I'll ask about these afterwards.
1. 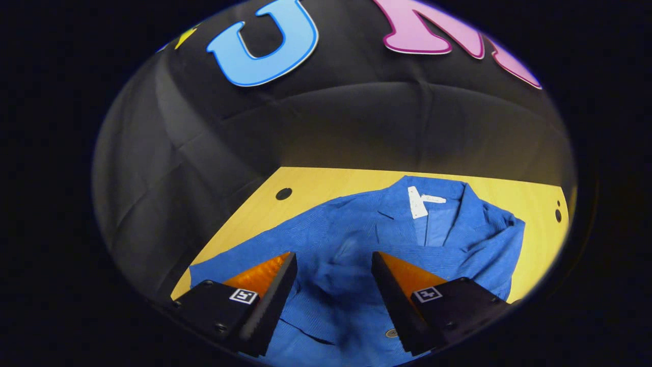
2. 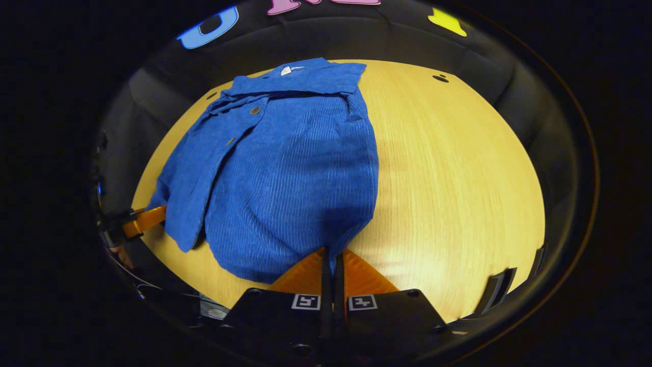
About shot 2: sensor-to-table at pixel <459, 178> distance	15.3 centimetres
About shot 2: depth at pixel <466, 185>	14.7 centimetres
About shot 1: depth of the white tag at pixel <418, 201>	29.5 centimetres
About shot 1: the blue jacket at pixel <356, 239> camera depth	26.1 centimetres
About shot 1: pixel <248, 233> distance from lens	36.0 centimetres
